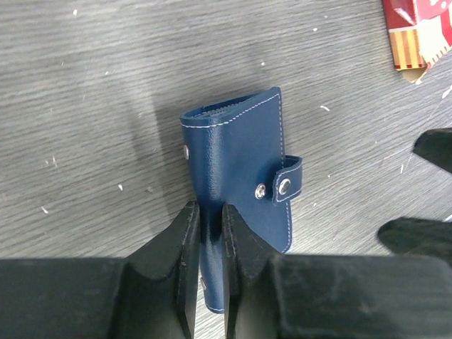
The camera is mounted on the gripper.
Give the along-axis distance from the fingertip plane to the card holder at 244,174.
Approx. 14 millimetres.
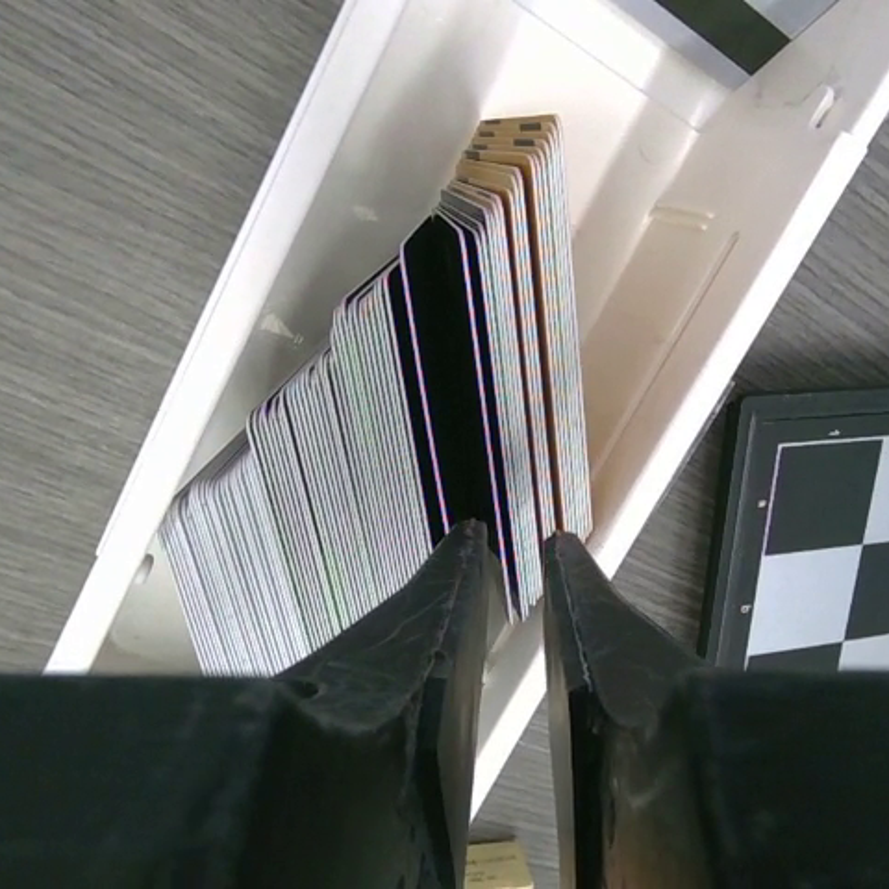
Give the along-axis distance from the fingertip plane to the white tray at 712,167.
Approx. 94 millimetres.
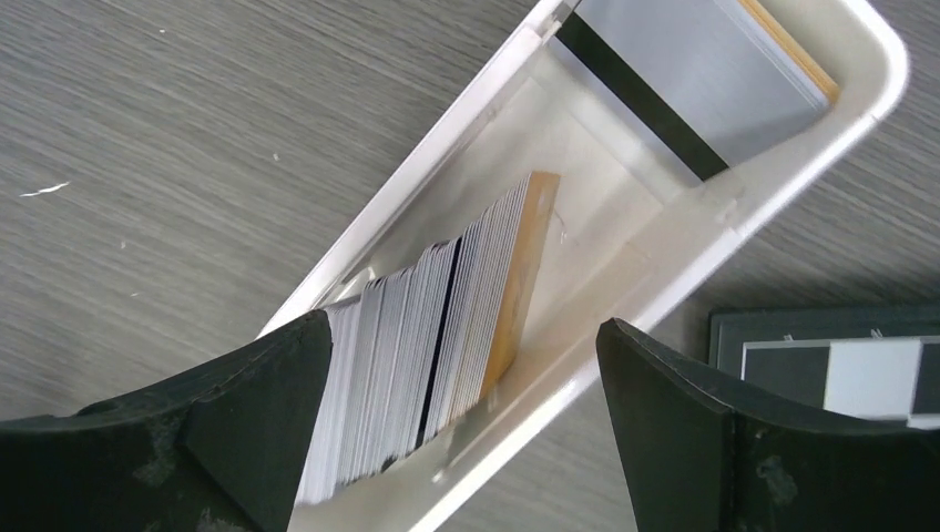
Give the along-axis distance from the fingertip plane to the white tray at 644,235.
Approx. 60 millimetres.
